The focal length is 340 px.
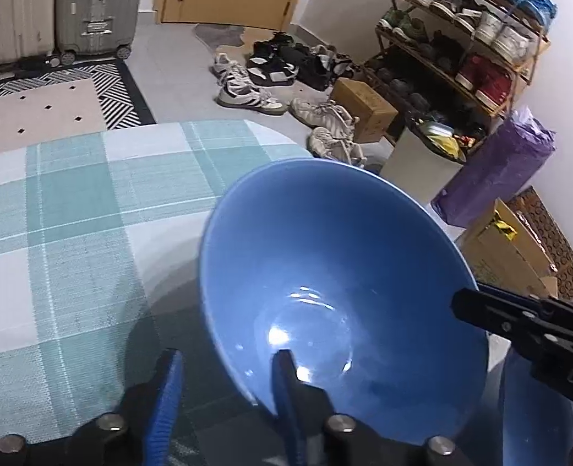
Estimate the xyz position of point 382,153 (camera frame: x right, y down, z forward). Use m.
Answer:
(0.500, -0.407, 1.661)

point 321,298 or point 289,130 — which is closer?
point 321,298

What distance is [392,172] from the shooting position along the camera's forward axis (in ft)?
4.681

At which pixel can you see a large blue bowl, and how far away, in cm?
[344,277], 23.8 cm

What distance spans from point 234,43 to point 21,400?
2.250 metres

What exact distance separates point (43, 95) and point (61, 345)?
140.0 centimetres

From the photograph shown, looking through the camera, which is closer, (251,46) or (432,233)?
(432,233)

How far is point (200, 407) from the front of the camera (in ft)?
0.626

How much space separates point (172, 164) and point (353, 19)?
7.707ft

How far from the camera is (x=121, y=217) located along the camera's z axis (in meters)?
0.259

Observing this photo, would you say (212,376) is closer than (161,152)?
Yes

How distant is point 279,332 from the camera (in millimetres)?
210

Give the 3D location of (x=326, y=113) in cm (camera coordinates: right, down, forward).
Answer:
(19.8, -54.7, 147.9)

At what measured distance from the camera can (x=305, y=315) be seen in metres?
0.225

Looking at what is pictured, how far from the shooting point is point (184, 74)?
145.9cm

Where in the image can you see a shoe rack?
[475, 45]

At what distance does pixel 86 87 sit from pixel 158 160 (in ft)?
4.128

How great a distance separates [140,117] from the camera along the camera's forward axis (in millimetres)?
1141

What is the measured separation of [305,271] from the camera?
230mm
